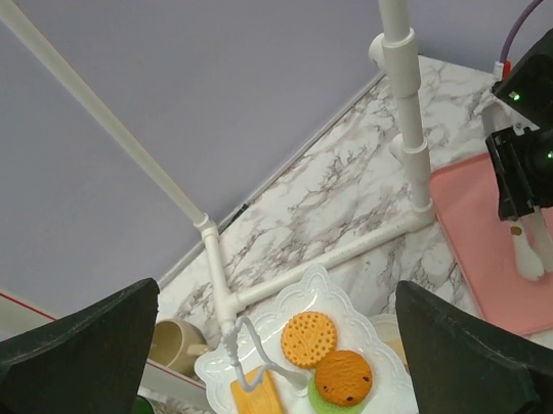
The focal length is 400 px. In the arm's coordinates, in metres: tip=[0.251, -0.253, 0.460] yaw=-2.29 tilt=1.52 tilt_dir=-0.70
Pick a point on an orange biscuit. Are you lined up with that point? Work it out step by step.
Orange biscuit: at (309, 332)
Going straight down, the gripper lands at: (373, 408)
Offset right in the image: about -0.044 m
Offset up in the image: about 0.061 m
Image right, in the arm's axes = (cos(yaw), sin(yaw)) = (cos(-2.29), sin(-2.29)) = (-0.659, -0.752)
Image up, in the arm's axes = (-sin(yaw), cos(yaw)) = (0.752, -0.659)
Move = offset right * image right + offset up * image up = -0.044 * (-0.659, -0.752) + 0.061 * (0.752, -0.659) = (0.075, -0.007) m
New position = tip + move = (0.251, -0.253) + (0.075, -0.007) = (0.326, -0.260) m
Length of the move = sqrt(0.075^2 + (-0.007)^2) = 0.075 m
Lined up (within 0.02 m)? 0.075 >= 0.02, so no
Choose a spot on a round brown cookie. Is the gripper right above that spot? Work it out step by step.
Round brown cookie: at (344, 375)
Going straight down, the gripper lands at: (373, 408)
Offset right in the image: about -0.017 m
Offset up in the image: about 0.022 m
Image right, in the arm's axes = (cos(yaw), sin(yaw)) = (cos(-2.29), sin(-2.29)) = (-0.659, -0.752)
Image up, in the arm's axes = (-sin(yaw), cos(yaw)) = (0.752, -0.659)
Move = offset right * image right + offset up * image up = -0.017 * (-0.659, -0.752) + 0.022 * (0.752, -0.659) = (0.028, -0.002) m
New position = tip + move = (0.251, -0.253) + (0.028, -0.002) = (0.279, -0.255) m
Length of the move = sqrt(0.028^2 + (-0.002)^2) = 0.028 m
Lined up (within 0.02 m)? 0.028 >= 0.02, so no
